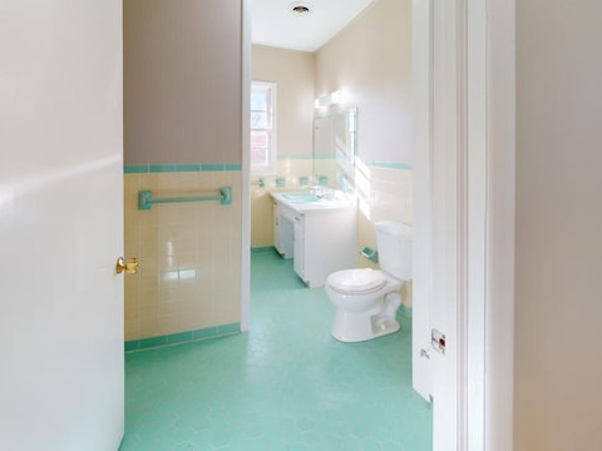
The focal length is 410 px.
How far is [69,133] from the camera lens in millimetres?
1064

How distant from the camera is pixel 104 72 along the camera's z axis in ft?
4.32

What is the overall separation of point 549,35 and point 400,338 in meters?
2.24

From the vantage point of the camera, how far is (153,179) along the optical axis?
2.52 metres

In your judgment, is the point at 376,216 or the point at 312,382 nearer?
the point at 312,382

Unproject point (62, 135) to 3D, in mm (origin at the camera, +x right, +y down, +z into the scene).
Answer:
(-588, -221, 1020)

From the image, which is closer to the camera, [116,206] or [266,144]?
[116,206]

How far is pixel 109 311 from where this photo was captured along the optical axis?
1433mm

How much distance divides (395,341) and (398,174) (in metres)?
1.25

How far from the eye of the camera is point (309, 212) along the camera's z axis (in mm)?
3753

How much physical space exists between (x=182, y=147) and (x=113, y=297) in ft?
4.37

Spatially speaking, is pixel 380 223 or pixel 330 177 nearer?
pixel 380 223

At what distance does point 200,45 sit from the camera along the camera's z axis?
2545 millimetres

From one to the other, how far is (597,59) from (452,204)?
473mm

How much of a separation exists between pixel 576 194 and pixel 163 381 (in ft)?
6.86

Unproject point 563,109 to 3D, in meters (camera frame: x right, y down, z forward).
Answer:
(0.54, -0.24, 0.85)

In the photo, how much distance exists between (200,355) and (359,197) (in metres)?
2.10

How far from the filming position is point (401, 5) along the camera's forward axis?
3.02m

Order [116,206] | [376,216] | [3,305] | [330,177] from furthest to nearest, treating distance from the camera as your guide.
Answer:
1. [330,177]
2. [376,216]
3. [116,206]
4. [3,305]

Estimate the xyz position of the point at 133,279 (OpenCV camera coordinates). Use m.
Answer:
(-1.03, 0.33, 2.54)

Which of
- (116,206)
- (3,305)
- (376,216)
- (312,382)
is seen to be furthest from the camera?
(376,216)

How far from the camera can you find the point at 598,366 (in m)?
0.93

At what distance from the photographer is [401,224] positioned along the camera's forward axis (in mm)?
3032
